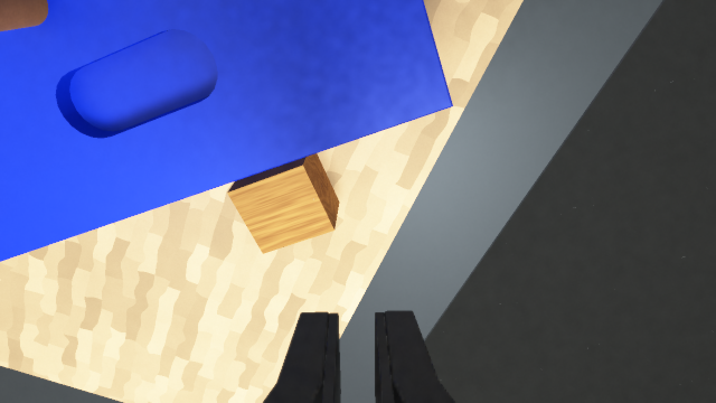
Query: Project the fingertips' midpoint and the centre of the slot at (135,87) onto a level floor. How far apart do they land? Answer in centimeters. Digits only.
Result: 9
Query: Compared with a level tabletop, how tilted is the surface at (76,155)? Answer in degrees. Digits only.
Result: 0
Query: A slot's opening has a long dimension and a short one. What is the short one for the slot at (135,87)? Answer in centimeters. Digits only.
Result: 2
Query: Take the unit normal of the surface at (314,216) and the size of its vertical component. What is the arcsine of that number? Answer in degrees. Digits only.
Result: 90
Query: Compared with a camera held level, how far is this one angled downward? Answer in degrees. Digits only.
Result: 63
